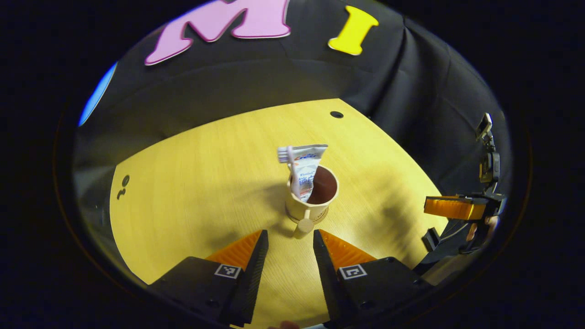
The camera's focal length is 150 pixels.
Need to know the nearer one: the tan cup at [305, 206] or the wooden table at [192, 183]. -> The tan cup.
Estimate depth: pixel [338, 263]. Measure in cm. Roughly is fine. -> 8 cm.
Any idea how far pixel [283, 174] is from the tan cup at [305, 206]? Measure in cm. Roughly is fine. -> 17 cm.
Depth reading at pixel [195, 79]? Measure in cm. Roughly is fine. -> 24 cm.
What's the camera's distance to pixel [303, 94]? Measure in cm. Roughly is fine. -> 47 cm.
